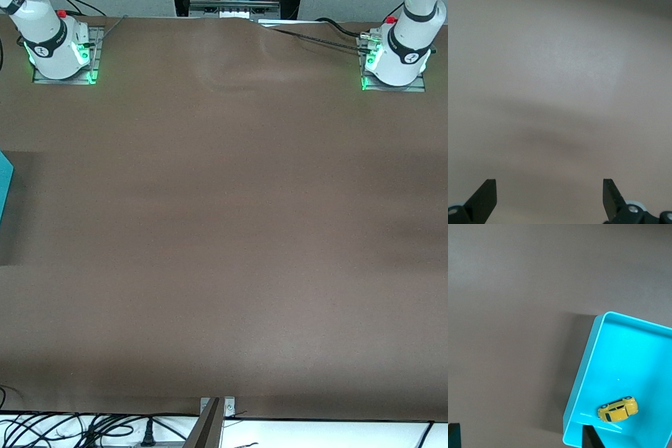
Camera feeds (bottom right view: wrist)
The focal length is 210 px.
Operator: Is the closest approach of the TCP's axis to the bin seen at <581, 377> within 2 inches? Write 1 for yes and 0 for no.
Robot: 0
